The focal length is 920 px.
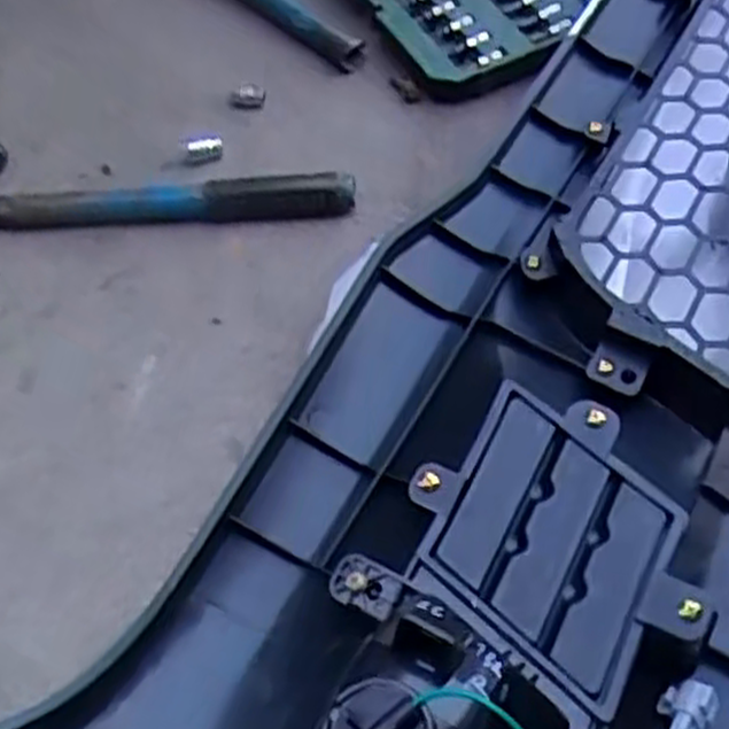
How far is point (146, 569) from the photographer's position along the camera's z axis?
510 millimetres

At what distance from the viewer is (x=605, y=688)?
1.277 feet

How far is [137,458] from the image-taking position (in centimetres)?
56.0

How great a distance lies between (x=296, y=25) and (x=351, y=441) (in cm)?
45.2

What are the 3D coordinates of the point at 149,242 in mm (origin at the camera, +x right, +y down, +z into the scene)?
(-154, -87, 657)

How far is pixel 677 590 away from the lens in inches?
15.99

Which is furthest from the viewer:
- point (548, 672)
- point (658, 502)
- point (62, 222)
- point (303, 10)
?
point (303, 10)

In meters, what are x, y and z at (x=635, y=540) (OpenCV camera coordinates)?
(0.125, 0.081, 0.428)

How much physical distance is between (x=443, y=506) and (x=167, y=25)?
0.59m

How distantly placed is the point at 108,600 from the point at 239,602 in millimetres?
96

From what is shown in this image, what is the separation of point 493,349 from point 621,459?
101 millimetres

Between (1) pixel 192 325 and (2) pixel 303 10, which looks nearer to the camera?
(1) pixel 192 325

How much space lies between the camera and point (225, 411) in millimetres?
565

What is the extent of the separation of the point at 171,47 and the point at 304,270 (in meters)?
0.33

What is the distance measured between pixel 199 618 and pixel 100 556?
0.357ft

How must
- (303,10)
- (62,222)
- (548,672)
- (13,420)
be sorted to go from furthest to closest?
1. (303,10)
2. (62,222)
3. (13,420)
4. (548,672)

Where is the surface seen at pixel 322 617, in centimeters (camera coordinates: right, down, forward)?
(-2.0, 12.1, 44.7)

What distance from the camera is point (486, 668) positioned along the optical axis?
13.98 inches

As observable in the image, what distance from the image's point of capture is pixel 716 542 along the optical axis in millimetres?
469

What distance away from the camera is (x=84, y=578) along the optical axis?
1.680 ft

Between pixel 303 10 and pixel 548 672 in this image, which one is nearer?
pixel 548 672

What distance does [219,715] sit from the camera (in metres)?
0.41

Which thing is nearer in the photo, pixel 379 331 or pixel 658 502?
pixel 658 502
